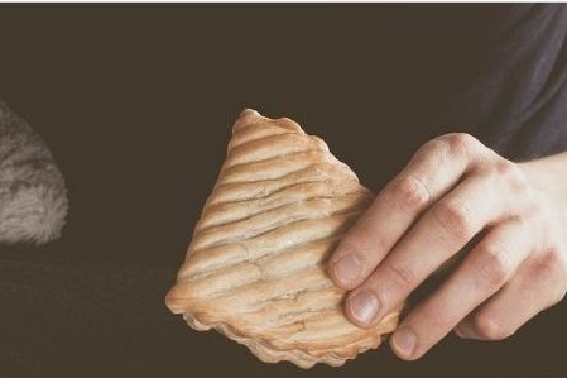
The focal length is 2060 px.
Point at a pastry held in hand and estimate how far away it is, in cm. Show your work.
Location: (274, 250)
Opposite edges: (268, 119), (282, 359)
Apparent size = sqrt((282 - 268)^2 + (359 - 119)^2) = 240 px
Actual size ≈ 11.2 cm
Distance from the camera = focal length * actual size / apparent size = 2060 * 11.2 / 240 = 96.1 cm
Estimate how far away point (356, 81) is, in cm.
134.8
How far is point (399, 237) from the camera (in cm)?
96.4
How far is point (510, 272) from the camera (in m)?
1.000
